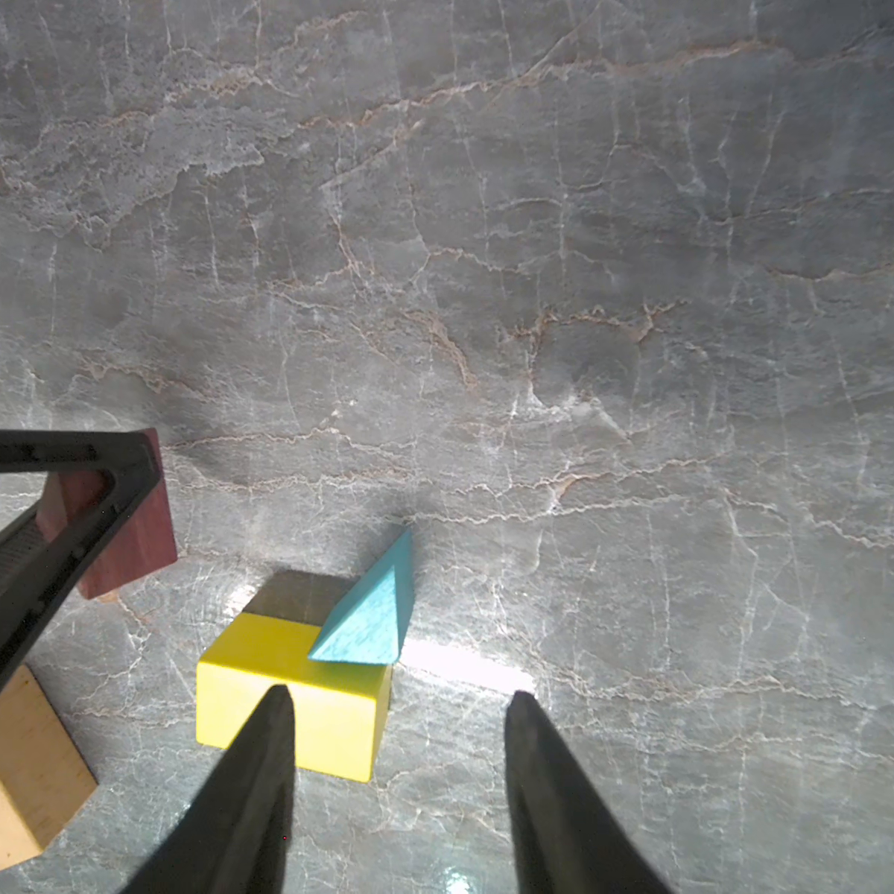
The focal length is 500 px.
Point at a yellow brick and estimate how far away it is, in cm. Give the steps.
Pixel: (256, 656)
Edges: (197, 670), (385, 715)
Apparent size = sqrt((385 - 197)^2 + (715 - 670)^2) = 193 px
Actual size ≈ 6.2 cm
Distance from the camera = focal length * actual size / apparent size = 500 * 6.2 / 193 = 16.1 cm
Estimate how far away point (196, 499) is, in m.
0.185
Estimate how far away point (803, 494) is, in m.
0.150
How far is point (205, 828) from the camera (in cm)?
6.3
